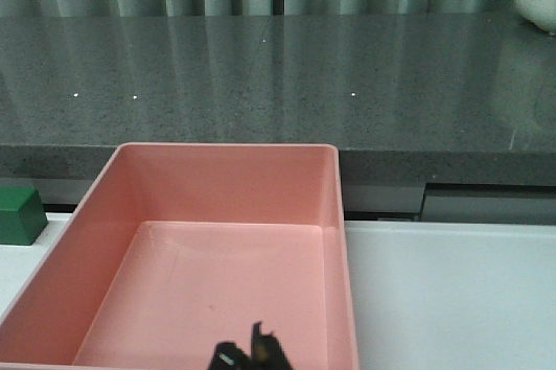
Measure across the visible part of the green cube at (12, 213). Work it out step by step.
Physical size ≈ 6.6 cm
Endpoints: (12, 187), (12, 244)
Apparent size = 244 - 187 = 57 px
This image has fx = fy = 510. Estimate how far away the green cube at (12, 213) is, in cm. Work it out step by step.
Distance = focal length * physical size / apparent size = 510 * 6.6 / 57 = 59.1 cm
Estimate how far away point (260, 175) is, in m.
0.568
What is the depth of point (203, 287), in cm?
51.9
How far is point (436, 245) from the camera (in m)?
0.566
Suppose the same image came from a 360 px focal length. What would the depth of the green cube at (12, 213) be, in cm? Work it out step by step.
Distance = focal length * physical size / apparent size = 360 * 6.6 / 57 = 41.7 cm
